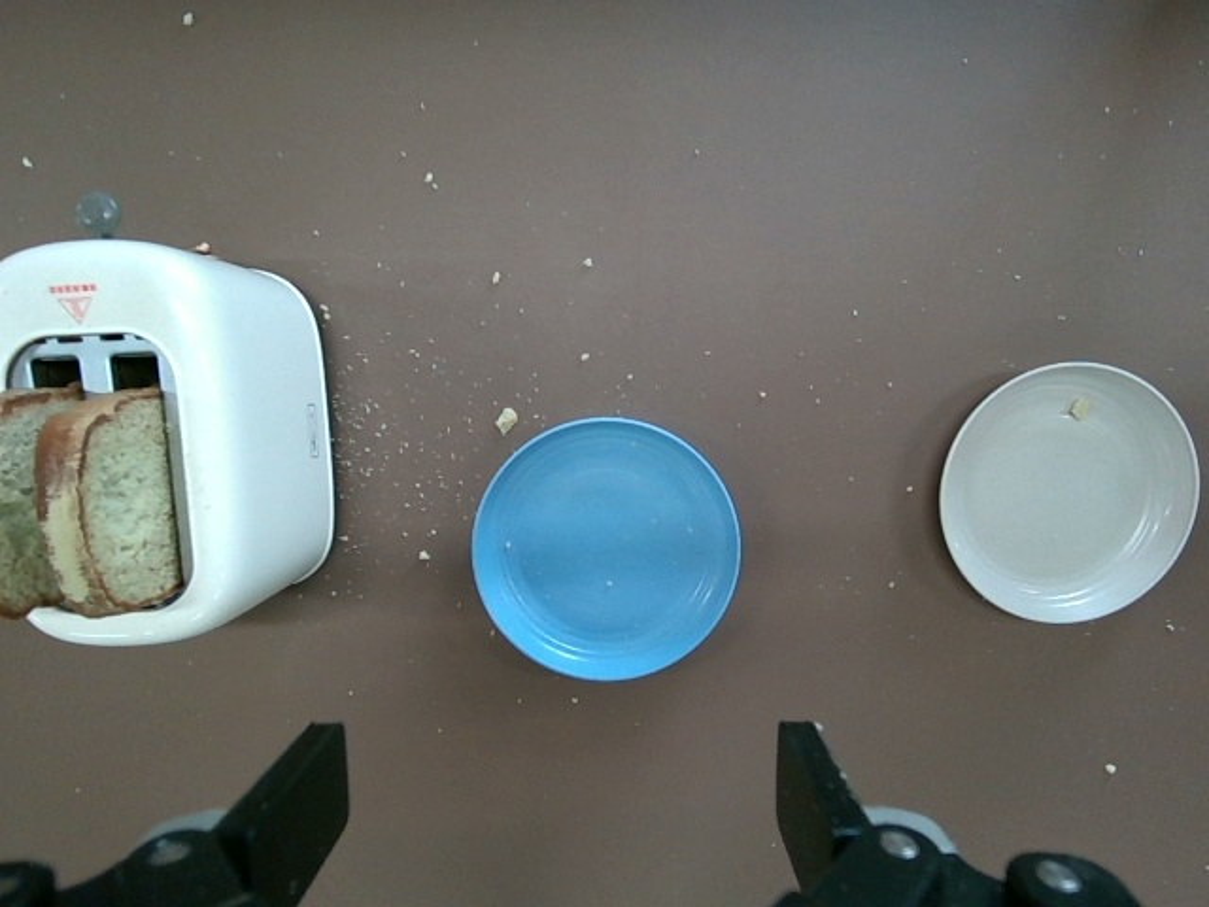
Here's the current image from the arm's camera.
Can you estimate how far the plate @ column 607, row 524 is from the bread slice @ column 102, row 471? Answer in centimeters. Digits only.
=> 32.2
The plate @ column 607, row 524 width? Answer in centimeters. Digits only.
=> 19.7
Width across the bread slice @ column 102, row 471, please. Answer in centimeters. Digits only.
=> 6.7
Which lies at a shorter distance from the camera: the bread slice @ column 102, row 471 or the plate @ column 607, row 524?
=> bread slice
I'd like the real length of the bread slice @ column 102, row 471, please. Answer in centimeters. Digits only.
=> 10.4
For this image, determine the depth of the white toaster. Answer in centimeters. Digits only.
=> 38.0
